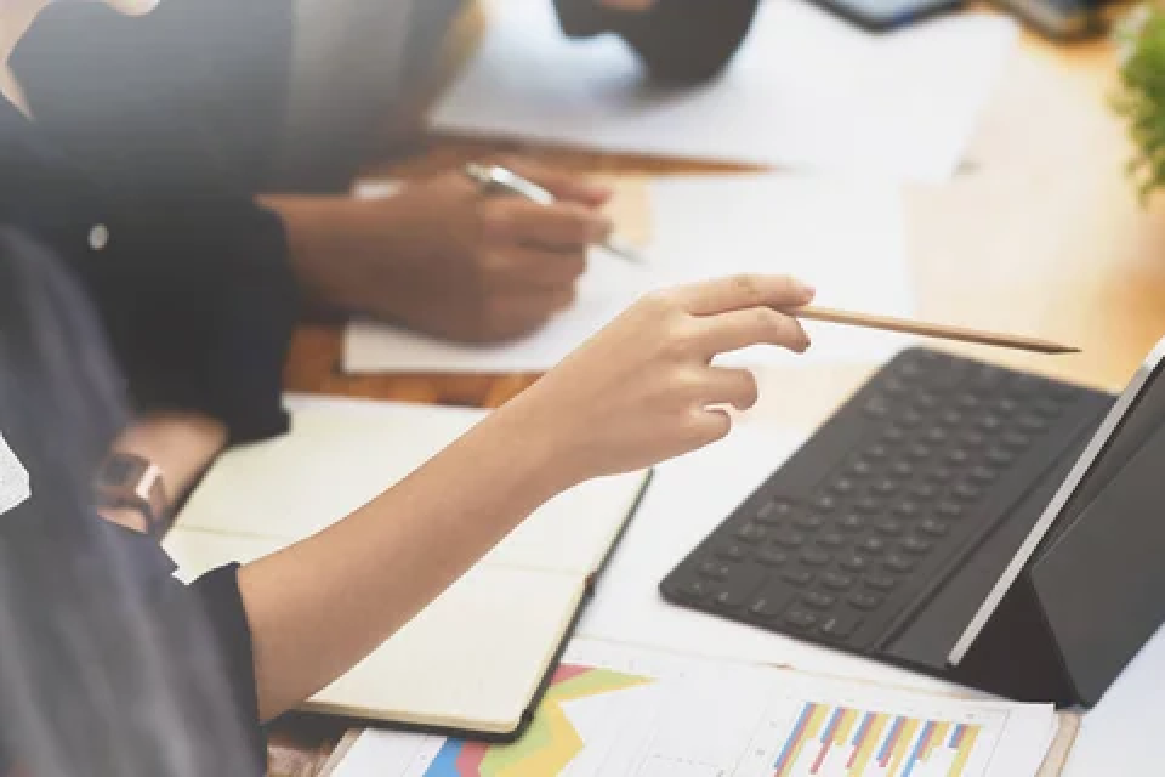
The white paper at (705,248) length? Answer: 0.31m
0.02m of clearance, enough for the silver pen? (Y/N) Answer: Y
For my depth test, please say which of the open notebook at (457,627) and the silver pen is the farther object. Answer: the silver pen
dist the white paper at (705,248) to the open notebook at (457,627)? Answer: 0.36m
